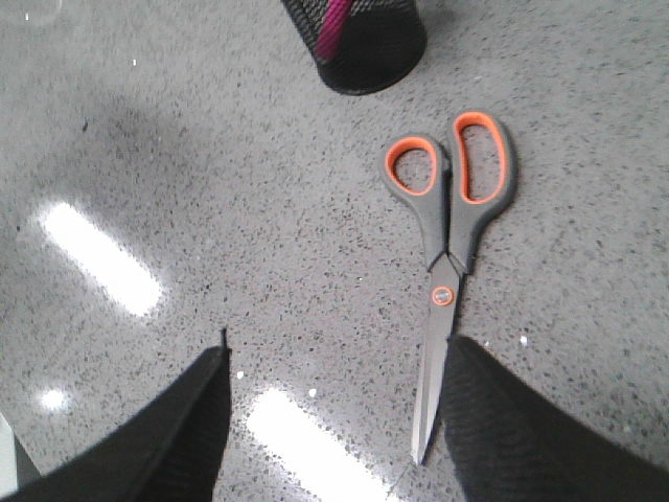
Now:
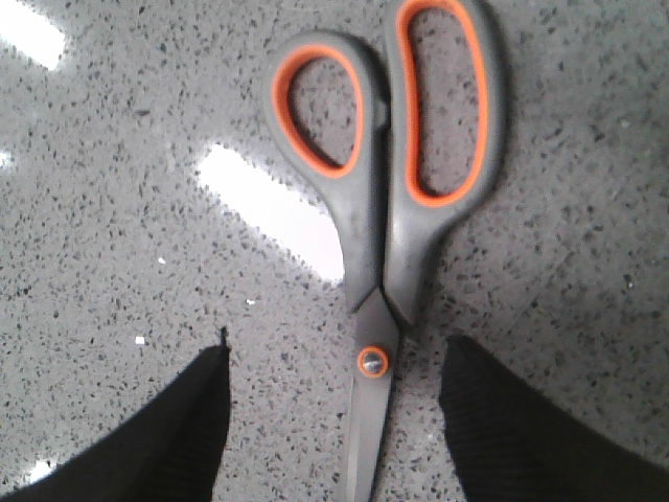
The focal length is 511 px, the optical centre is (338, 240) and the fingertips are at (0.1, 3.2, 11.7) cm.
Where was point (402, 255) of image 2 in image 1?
[460, 230]
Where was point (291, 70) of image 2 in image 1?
[395, 153]
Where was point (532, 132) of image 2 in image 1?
[531, 173]
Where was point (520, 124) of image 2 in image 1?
[524, 170]
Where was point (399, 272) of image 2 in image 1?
[458, 239]
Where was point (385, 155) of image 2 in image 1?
[448, 186]
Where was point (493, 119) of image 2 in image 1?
[508, 162]
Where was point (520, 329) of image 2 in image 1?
[537, 277]
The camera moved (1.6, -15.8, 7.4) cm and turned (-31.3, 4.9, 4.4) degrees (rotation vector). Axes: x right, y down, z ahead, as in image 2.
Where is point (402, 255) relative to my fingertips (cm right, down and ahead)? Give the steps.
Match in image 1: (460, 230)
Lens distortion: small
Corrected for the turn = (460, 230) rotated by (31.3, -4.9, -4.4) degrees = (418, -91)
Disparity in y = -91 - 255 = -346 px
Pixels from centre = -91 - 240 = -331 px
Depth = (focal length * move down - pixels from centre * move ahead) / disparity = (511 * (-15.8) - (-331) * 7.4) / (-346) = (-8073.8 - (-2449.4)) / (-346) = -5624.4 / (-346) = 16.3 cm
Right of the camera = (x - centre x) * depth / focal length = (402 - 338) * 16.3 / 511 = 2.0 cm
Down from the camera = (y - centre y) * depth / focal length = (255 - 240) * 16.3 / 511 = 0.5 cm
Offset = (right, down, depth) - fingertips = (2.0, 0.5, 16.3) - (0.1, 3.2, 11.7) = (1.9, -2.7, 4.6) cm
Would the fingertips close on that exact spot? no
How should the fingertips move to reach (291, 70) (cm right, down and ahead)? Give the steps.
Match in image 1: (395, 153)
Lens distortion: small
Corrected for the turn = (395, 153) rotated by (31.3, -4.9, -4.4) degrees = (338, -206)
Disparity in y = -206 - 70 = -276 px
Pixels from centre = -206 - 240 = -446 px
Depth = (focal length * move down - pixels from centre * move ahead) / disparity = (511 * (-15.8) - (-446) * 7.4) / (-276) = (-8073.8 - (-3300.4)) / (-276) = -4773.4 / (-276) = 17.3 cm
Right of the camera = (x - centre x) * depth / focal length = (291 - 338) * 17.3 / 511 = -1.6 cm
Down from the camera = (y - centre y) * depth / focal length = (70 - 240) * 17.3 / 511 = -5.8 cm
Offset = (right, down, depth) - fingertips = (-1.6, -5.8, 17.3) - (0.1, 3.2, 11.7) = (-1.7, -9.0, 5.6) cm
Would the fingertips close on that exact spot? no
